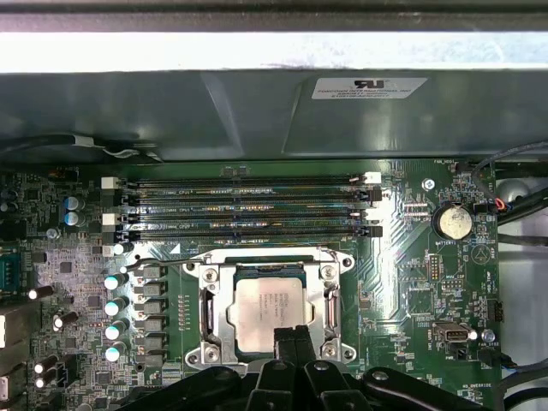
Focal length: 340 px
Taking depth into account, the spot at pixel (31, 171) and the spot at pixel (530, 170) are 320 mm apart.
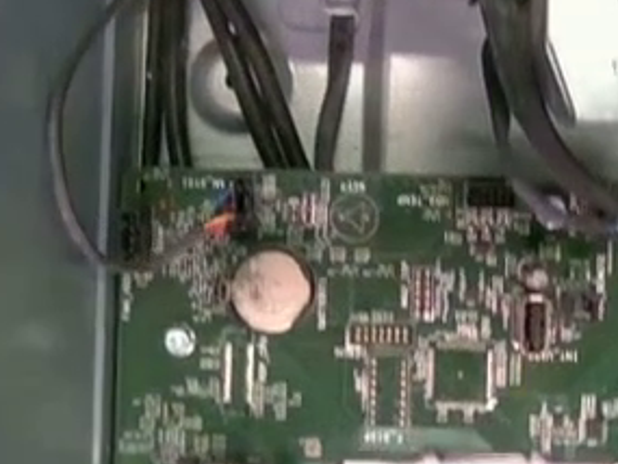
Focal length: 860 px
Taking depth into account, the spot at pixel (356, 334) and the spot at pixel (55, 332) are 73 mm apart.
